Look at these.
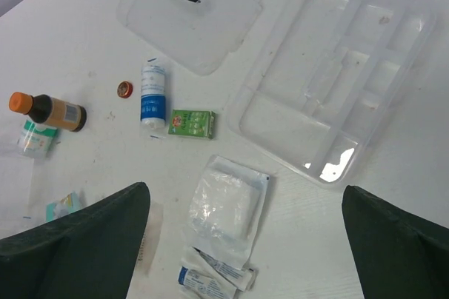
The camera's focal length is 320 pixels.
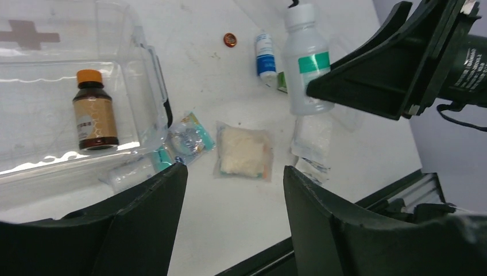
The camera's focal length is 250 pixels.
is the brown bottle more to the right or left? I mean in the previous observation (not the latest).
Left.
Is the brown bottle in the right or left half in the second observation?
Left.
